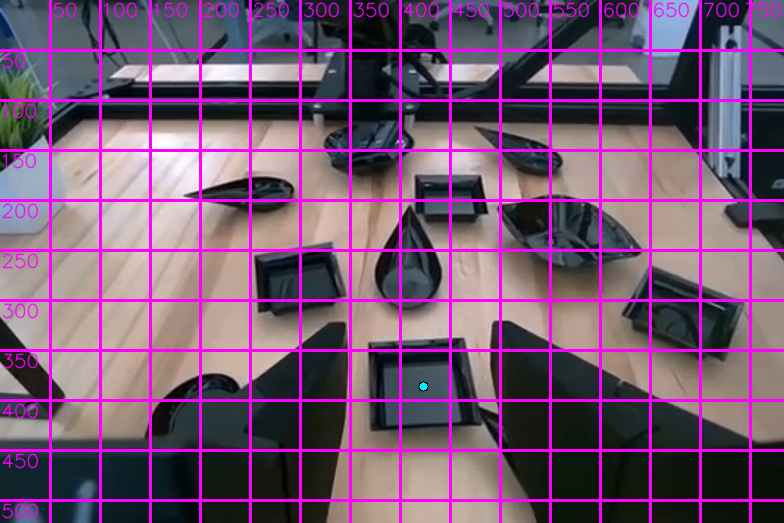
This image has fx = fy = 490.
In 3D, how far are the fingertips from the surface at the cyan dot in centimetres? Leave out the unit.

19.5

